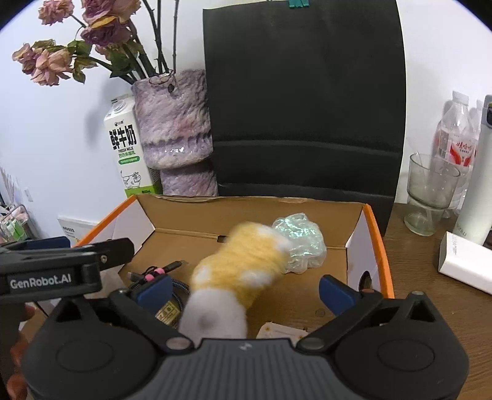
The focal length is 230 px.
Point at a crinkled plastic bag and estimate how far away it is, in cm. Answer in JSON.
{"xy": [303, 243], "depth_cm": 23.0}
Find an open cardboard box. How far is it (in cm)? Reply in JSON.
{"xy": [372, 237], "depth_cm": 19.6}
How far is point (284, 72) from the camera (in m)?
0.231
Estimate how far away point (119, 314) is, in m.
0.071
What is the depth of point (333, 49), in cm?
19.4
